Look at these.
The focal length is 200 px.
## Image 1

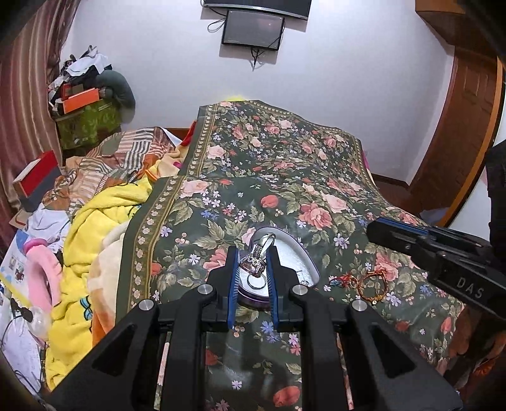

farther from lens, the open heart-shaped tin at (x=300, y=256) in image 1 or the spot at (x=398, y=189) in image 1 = The spot at (x=398, y=189) in image 1.
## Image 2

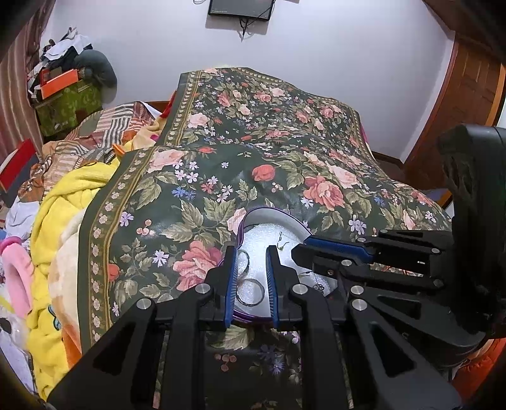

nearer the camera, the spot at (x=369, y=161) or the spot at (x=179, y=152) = The spot at (x=179, y=152).
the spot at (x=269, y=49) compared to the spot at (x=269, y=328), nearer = The spot at (x=269, y=328).
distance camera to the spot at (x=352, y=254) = 11 cm.
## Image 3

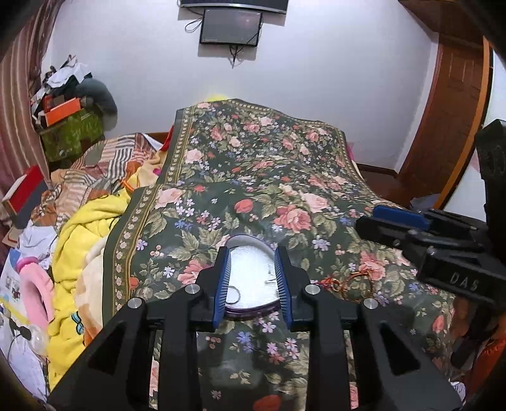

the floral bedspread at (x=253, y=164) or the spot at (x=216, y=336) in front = The spot at (x=216, y=336).
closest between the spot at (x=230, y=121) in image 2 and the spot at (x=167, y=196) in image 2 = The spot at (x=167, y=196) in image 2.
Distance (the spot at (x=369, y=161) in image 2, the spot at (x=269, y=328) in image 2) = 69 cm.
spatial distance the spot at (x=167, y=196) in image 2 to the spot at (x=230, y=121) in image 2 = 35 cm.
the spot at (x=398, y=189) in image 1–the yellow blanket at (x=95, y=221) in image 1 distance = 250 cm.
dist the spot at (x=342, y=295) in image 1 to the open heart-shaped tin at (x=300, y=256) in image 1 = 8 cm.
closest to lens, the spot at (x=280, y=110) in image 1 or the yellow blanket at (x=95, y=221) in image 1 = The yellow blanket at (x=95, y=221) in image 1.
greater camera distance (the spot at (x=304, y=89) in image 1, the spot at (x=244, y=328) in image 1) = The spot at (x=304, y=89) in image 1.
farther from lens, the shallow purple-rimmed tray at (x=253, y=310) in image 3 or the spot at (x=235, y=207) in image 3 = The spot at (x=235, y=207) in image 3.
